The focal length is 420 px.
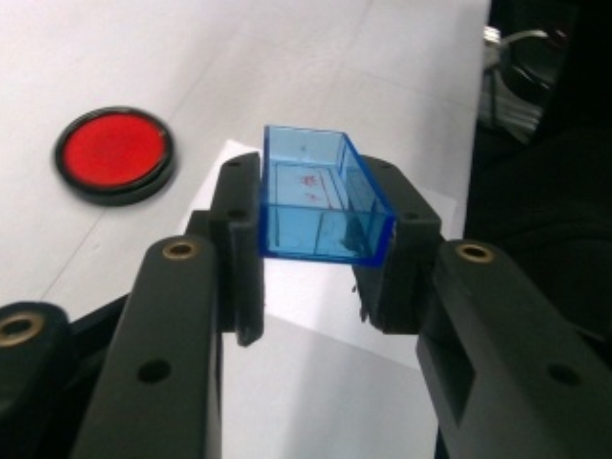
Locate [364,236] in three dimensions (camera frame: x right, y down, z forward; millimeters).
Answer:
(12, 1, 90)

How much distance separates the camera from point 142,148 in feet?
0.785

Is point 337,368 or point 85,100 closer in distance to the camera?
point 337,368

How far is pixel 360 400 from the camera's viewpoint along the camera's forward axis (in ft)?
0.645

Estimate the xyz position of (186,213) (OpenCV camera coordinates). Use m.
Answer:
(-0.069, -0.009, 0.235)

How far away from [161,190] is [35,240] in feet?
0.236

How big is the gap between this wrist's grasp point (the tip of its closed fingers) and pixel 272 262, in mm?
123

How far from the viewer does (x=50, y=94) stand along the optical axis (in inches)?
10.51

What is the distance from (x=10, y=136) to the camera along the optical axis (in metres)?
0.245

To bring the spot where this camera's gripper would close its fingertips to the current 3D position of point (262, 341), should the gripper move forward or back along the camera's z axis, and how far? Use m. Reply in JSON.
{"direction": "forward", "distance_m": 0.096}

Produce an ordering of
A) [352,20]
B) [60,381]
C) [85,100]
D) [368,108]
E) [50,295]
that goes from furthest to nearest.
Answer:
[352,20], [368,108], [85,100], [50,295], [60,381]

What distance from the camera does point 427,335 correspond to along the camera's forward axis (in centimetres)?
8.7

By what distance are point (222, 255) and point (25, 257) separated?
0.178 meters

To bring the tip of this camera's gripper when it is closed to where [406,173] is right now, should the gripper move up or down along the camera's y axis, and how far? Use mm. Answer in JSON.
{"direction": "up", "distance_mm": 32}

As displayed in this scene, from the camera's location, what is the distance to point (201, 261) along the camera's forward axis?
7.5cm

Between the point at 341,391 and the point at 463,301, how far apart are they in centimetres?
14.4

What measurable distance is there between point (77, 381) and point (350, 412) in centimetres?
15.7

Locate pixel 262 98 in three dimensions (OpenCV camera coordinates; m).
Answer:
(-0.031, -0.093, 0.293)

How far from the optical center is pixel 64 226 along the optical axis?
219 mm

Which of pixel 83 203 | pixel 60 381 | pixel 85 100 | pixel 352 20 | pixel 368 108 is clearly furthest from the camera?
pixel 352 20

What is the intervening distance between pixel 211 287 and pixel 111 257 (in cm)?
17.0

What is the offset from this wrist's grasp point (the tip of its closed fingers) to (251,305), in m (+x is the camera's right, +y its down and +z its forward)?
(-0.009, 0.021, -0.019)

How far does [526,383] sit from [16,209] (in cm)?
25.4

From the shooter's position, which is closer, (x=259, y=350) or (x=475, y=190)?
(x=259, y=350)

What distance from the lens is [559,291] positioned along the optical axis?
0.249 meters

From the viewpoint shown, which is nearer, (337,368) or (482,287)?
(482,287)

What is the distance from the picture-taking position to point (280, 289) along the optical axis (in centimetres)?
21.9
